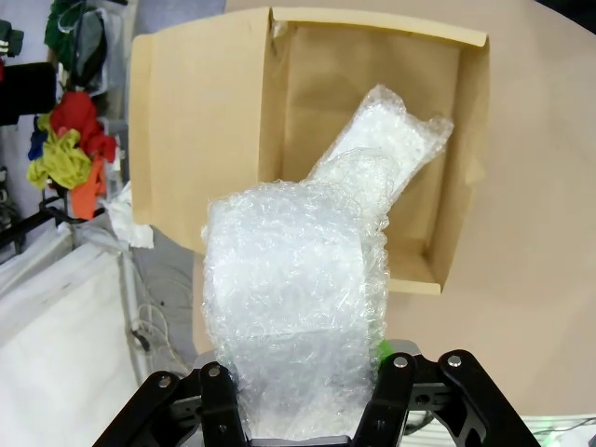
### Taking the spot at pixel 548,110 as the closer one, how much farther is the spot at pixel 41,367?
The spot at pixel 41,367 is 736 mm farther back.

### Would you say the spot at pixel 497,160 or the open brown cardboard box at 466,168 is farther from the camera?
The farther one is the spot at pixel 497,160.

